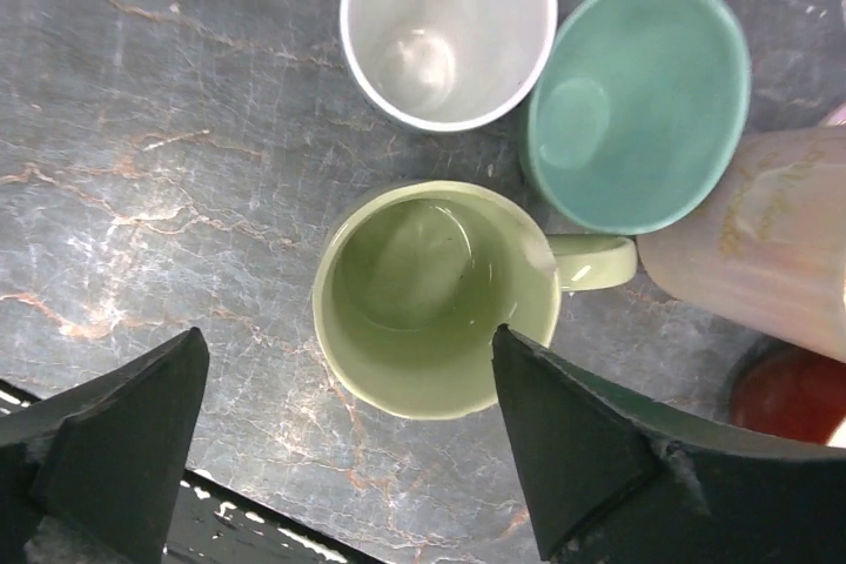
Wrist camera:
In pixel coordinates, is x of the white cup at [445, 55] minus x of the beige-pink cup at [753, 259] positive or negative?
negative
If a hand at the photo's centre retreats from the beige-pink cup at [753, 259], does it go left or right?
left
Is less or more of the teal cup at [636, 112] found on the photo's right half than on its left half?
more
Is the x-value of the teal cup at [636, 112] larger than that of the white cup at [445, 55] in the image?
yes
